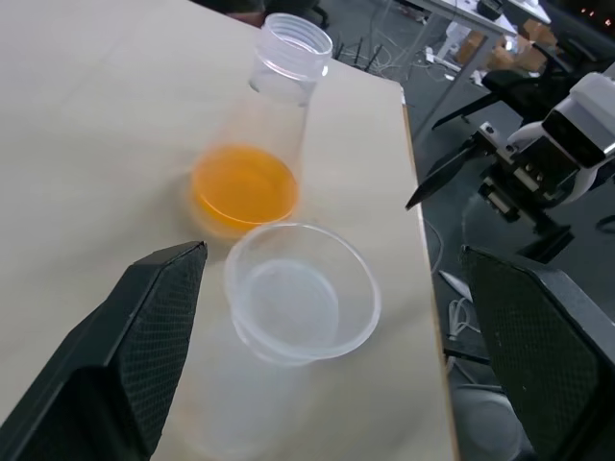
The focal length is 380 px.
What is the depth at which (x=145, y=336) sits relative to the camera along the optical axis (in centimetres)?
6.5

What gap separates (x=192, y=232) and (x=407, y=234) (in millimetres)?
221

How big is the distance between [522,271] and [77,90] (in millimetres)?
425

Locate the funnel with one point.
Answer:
(303,294)

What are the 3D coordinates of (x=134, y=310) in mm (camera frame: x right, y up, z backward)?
(-29, -13, -63)

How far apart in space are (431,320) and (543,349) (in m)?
0.288

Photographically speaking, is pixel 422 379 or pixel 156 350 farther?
pixel 422 379

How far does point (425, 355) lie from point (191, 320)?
27.2 centimetres

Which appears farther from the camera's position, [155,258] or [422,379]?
[422,379]

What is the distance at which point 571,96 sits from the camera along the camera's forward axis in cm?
23.0

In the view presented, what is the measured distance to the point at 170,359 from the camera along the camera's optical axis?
7.6 centimetres

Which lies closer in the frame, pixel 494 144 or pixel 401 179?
pixel 494 144

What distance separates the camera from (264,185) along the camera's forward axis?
1.183ft

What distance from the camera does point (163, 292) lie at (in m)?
0.072

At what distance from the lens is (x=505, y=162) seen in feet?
0.865

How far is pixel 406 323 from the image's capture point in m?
0.329

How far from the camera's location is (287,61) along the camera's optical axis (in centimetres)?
25.3

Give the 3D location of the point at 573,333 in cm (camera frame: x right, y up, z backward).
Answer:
(4.4, -1.7, -6.2)
